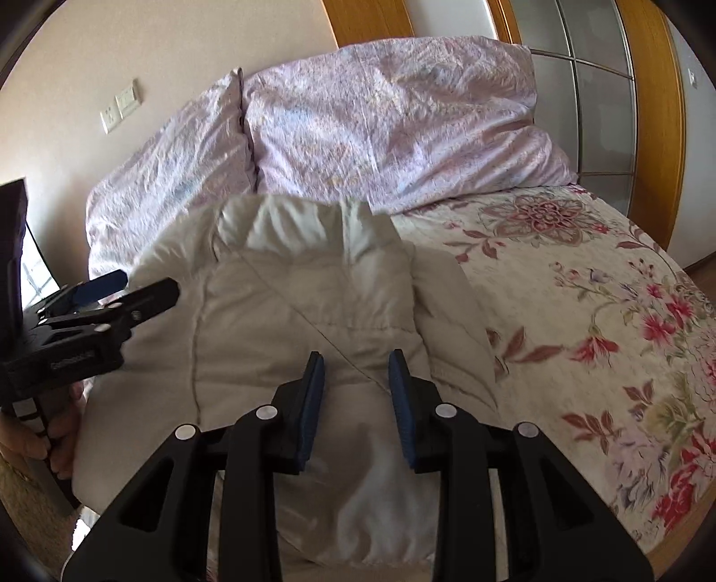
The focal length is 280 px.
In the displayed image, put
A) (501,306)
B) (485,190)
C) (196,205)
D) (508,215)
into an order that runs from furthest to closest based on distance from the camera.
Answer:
(196,205) > (485,190) > (508,215) > (501,306)

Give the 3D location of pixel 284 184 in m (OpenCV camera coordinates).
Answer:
(-0.122, -0.178, 0.432)

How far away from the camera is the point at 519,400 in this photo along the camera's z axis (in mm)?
152

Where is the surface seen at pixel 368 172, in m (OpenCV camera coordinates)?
(0.018, -0.183, 0.404)

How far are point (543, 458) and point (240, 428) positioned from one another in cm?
8.3

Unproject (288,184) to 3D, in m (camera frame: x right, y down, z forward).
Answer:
(-0.115, -0.177, 0.428)

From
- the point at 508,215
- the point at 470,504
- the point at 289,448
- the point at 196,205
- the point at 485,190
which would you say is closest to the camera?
the point at 470,504

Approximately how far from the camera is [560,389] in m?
0.14

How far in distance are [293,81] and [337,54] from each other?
9.4 cm

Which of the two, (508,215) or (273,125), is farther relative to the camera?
(273,125)

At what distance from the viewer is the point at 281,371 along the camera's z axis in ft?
0.39

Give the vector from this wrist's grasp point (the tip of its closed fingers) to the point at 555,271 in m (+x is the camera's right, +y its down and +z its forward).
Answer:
(0.205, -0.056, 0.102)

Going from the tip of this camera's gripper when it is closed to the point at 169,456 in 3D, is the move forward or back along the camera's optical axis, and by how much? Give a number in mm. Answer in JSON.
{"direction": "back", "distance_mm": 79}

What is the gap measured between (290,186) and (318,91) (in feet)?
0.58

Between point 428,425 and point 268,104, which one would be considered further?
point 268,104

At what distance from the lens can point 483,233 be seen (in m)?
0.31

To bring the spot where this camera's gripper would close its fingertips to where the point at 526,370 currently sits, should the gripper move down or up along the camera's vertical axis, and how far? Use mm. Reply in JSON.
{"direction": "down", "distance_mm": 23}

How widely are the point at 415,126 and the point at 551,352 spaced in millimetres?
356

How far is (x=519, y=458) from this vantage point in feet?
0.17

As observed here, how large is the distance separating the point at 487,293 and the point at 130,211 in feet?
2.41

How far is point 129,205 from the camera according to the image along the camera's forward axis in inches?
18.35

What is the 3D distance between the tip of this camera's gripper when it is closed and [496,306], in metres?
0.15

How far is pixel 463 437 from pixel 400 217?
0.36m

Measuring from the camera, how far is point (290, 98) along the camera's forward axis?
1.260ft

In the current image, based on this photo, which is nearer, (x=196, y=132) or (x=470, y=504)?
(x=470, y=504)

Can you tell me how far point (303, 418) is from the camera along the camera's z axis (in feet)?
0.25

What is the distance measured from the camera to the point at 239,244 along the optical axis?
0.18 metres
